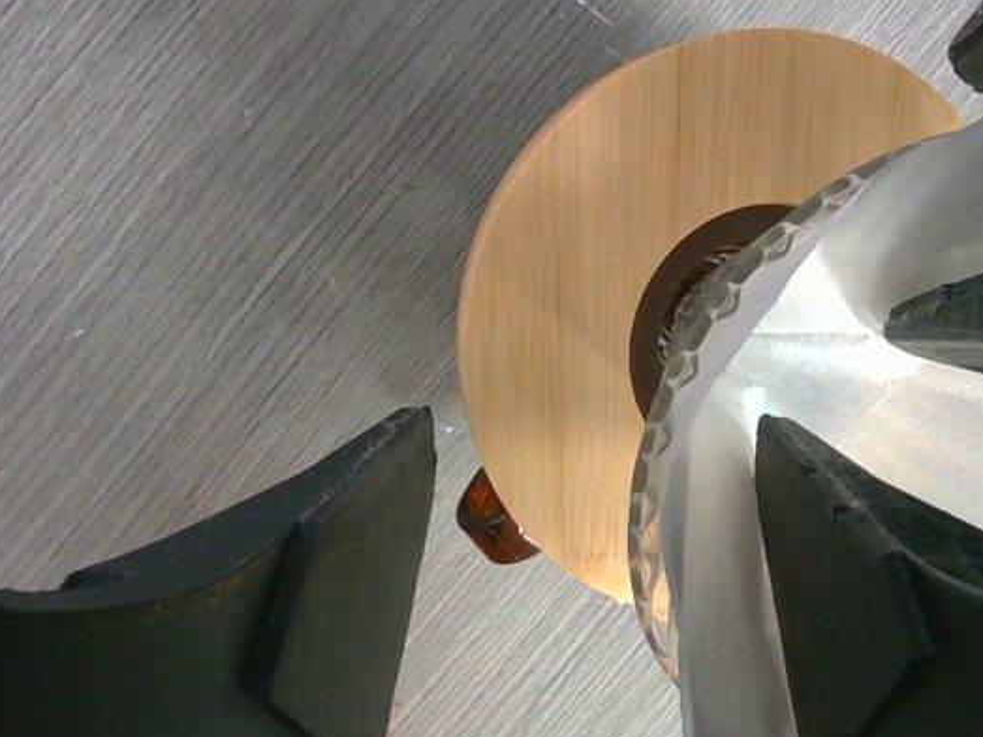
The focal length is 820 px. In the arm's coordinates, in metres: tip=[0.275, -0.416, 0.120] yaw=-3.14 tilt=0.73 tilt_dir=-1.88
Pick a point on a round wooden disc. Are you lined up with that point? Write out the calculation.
Round wooden disc: pixel (752, 111)
Spot straight below the gripper: (584, 421)
Gap right in the picture ≈ 0.031 m
Gap up in the picture ≈ 0.057 m
Picture right, in the arm's axes = (cos(yaw), sin(yaw)) = (cos(-3.14), sin(-3.14)) = (-1.000, -0.002)
Picture up, in the arm's axes = (-sin(yaw), cos(yaw)) = (0.002, -1.000)
Move = gap right × picture right + gap up × picture up = 0.031 × (-1.000, -0.002) + 0.057 × (0.002, -1.000) = (-0.031, -0.057) m
Goal = tip + move = (0.275, -0.416) + (-0.031, -0.057) = (0.244, -0.473) m
Length of the move = √((-0.031)² + (-0.057)²) = 0.065 m
Lined up (within 0.02 m)? 0.065 ≥ 0.02, so no
